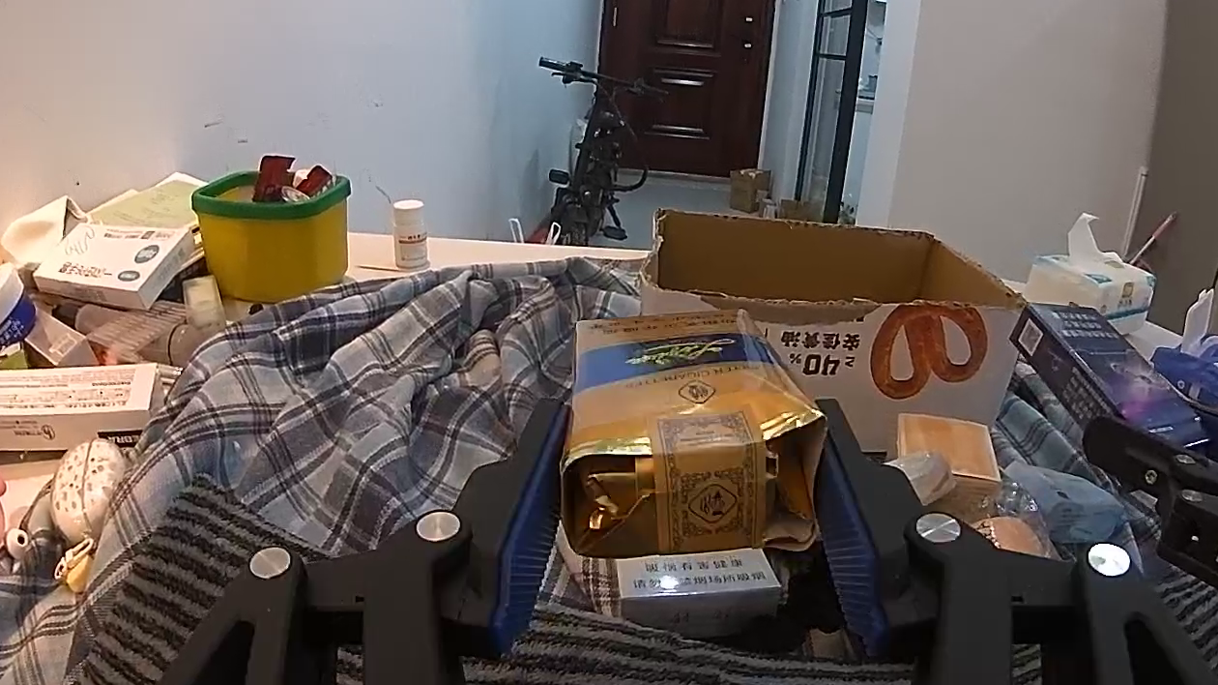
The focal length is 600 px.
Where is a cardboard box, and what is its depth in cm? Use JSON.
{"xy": [889, 323], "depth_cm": 28.8}
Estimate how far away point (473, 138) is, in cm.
173.6
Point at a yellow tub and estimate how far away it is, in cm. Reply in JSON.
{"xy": [266, 253], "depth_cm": 37.5}
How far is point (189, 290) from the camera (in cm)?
33.4
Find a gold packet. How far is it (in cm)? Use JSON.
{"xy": [696, 445], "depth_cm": 9.7}
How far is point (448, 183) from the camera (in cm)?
158.3
